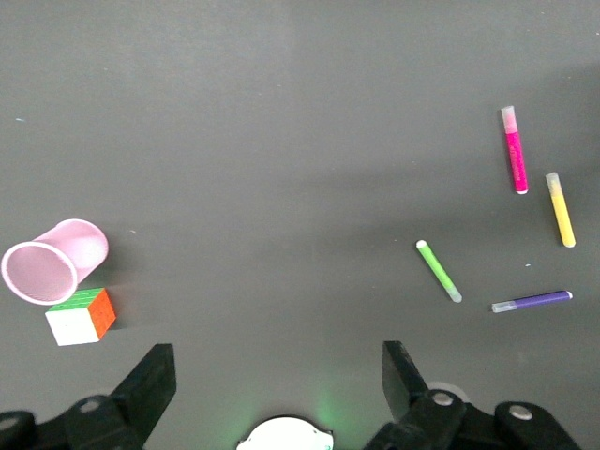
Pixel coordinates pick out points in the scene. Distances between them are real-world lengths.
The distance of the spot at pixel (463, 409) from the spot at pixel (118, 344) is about 64.3 centimeters.
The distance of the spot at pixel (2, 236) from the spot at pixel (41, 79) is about 24.4 centimeters.
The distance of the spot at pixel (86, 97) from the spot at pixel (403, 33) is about 42.1 centimeters.
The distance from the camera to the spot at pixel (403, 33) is 46.2 centimeters.
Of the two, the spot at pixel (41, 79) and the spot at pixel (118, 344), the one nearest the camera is the spot at pixel (41, 79).
